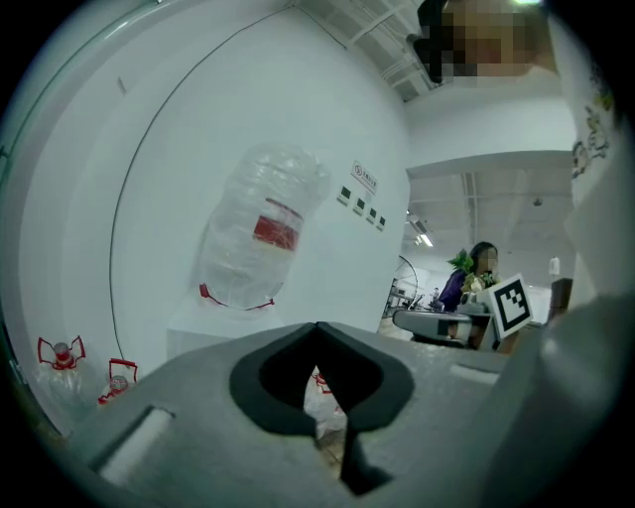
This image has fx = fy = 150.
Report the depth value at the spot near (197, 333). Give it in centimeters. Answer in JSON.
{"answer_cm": 23.3}

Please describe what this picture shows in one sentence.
A wide-angle view over a gripper shows large clear bottles near a white wall, with one person partly visible at the upper right and another in the background near a black-and-white square marker.

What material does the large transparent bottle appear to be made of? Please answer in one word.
Plastic

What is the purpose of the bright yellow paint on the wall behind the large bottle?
The wall is white, not yellow.

